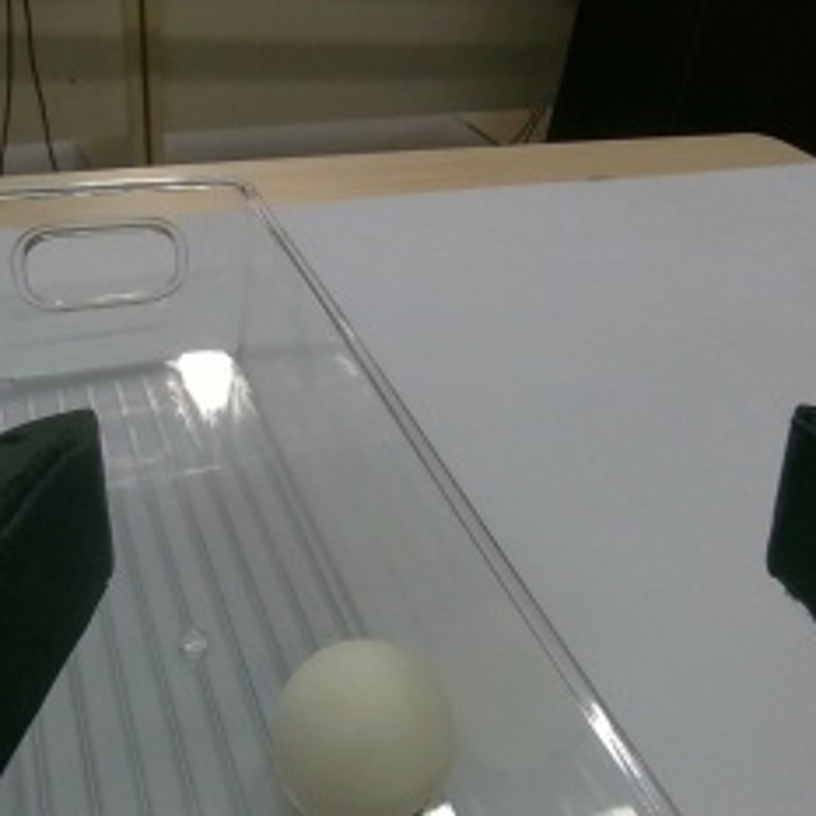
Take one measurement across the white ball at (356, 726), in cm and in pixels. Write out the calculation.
Real span ≈ 3.9 cm
Edge pixels: (274, 726), (453, 726)
Apparent span = 453 - 274 = 179 px
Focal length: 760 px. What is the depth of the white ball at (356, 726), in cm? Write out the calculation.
Depth = focal length * real span / apparent span = 760 * 3.9 / 179 = 16.6 cm
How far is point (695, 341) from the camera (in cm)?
35.6
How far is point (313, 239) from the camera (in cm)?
37.8
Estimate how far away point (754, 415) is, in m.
0.320
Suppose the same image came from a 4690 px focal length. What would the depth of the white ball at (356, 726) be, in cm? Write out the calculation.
Depth = focal length * real span / apparent span = 4690 * 3.9 / 179 = 102.2 cm
